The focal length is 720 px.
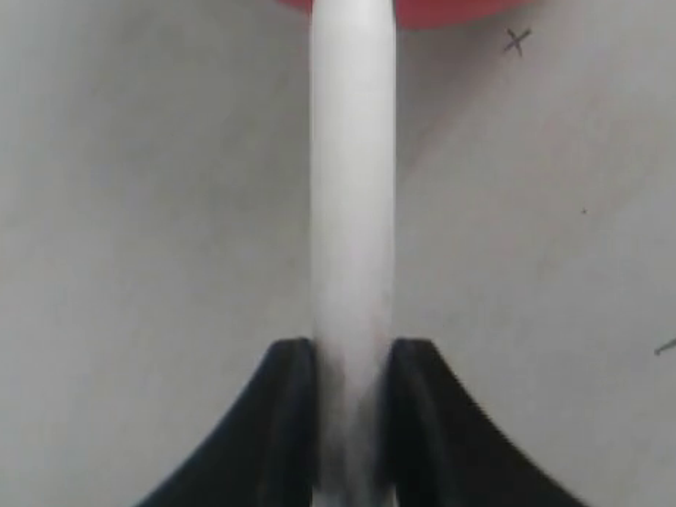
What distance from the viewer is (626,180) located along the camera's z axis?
0.724 ft

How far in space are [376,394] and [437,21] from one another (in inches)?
3.54

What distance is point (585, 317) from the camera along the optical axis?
0.770ft

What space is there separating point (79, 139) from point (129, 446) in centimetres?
12.4

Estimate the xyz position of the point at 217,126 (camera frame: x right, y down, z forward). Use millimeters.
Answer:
(-43, -45, 254)

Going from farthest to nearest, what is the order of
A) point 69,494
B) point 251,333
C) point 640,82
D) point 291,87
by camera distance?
point 69,494, point 251,333, point 291,87, point 640,82

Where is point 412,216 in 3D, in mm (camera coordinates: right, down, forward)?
(25, -13, 242)

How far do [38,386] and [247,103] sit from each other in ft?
0.495

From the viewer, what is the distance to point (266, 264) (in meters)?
0.262

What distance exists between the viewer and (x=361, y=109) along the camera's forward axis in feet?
0.362

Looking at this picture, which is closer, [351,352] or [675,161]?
[351,352]

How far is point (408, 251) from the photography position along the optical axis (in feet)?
0.806

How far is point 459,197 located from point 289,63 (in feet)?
0.240

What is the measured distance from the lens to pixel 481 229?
0.777 feet

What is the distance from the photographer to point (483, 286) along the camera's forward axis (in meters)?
0.241

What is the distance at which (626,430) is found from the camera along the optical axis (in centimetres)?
24.0

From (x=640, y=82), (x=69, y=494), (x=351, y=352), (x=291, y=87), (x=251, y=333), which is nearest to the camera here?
(x=351, y=352)

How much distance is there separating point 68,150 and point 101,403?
0.102m

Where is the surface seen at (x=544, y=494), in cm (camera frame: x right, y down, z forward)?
(2.1, 2.4, 7.6)

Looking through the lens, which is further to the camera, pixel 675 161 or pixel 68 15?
pixel 68 15

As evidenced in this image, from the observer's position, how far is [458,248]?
0.241 metres

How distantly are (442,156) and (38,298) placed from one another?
0.172 metres

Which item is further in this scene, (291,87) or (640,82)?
(291,87)
